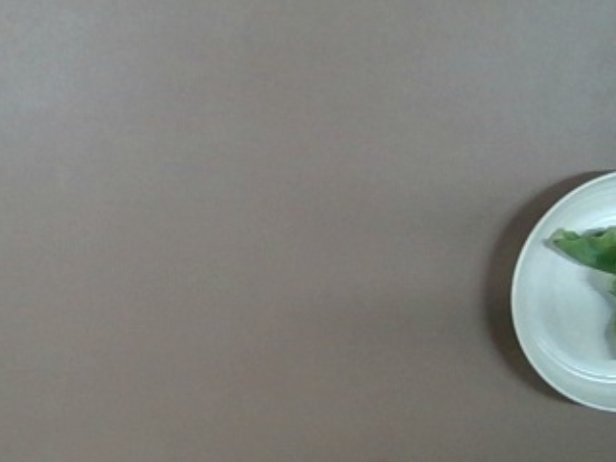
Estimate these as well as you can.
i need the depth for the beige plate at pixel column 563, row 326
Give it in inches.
about 25.6in
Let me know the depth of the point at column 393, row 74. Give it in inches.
about 24.1in
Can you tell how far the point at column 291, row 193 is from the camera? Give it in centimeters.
about 61.7cm
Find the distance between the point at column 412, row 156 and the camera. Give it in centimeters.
about 62.3cm
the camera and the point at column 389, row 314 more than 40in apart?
no
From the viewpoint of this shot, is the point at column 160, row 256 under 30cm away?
no
